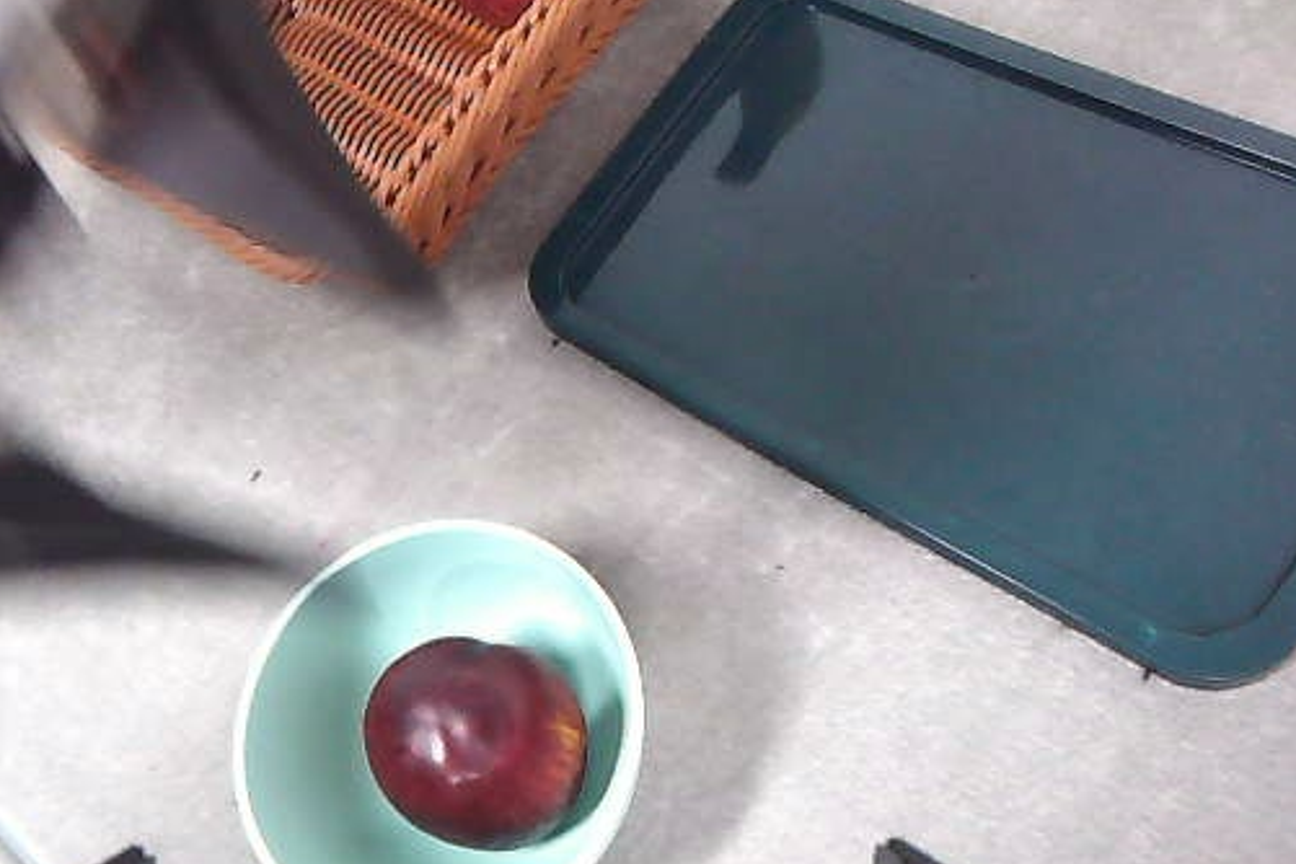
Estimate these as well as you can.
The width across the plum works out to 2.5 in.
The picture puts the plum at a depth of 12.2 in.
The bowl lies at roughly 13.6 in from the camera.
